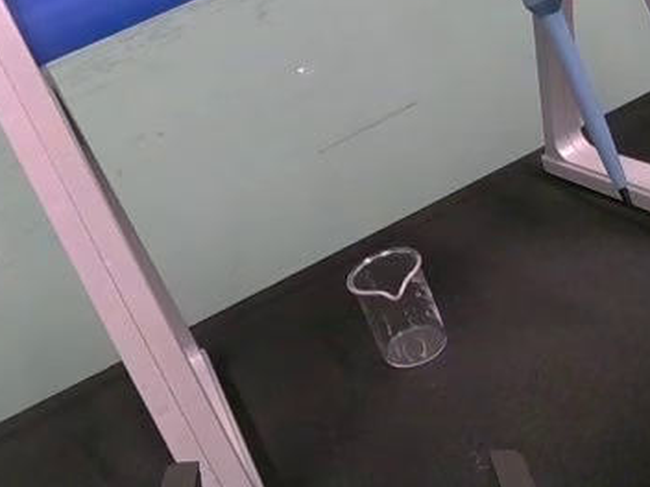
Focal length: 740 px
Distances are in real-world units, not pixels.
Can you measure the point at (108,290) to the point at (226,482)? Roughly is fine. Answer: As the crow flies, the point at (108,290) to the point at (226,482) is 90mm.
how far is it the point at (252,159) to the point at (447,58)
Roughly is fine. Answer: From the point at (252,159) to the point at (447,58) it is 227mm.
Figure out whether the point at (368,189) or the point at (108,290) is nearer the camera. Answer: Comparing the point at (108,290) and the point at (368,189), the smaller distance from the camera belongs to the point at (108,290).
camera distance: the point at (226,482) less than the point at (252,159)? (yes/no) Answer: yes
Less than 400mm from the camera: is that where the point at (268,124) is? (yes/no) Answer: no
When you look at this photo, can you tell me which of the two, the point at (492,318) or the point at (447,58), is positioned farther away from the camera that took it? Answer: Of the pair the point at (492,318) and the point at (447,58), the one farther out is the point at (447,58).
